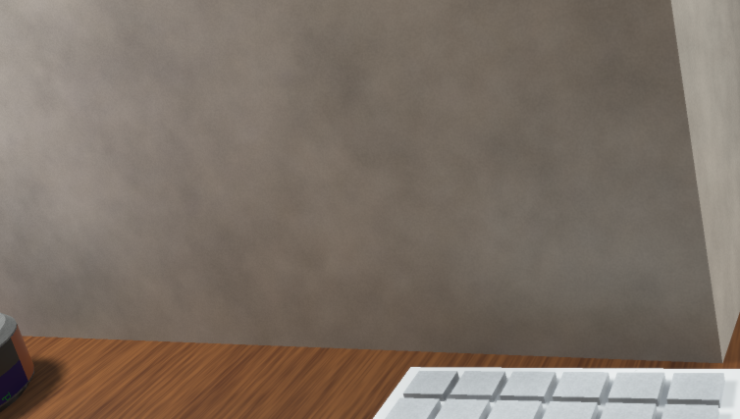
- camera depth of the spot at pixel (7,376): 453 millimeters
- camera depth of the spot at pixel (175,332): 479 millimeters
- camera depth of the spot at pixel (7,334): 460 millimeters
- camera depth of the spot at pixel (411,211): 376 millimeters
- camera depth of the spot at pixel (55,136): 465 millimeters
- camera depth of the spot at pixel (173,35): 401 millimeters
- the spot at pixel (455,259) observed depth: 374 millimeters
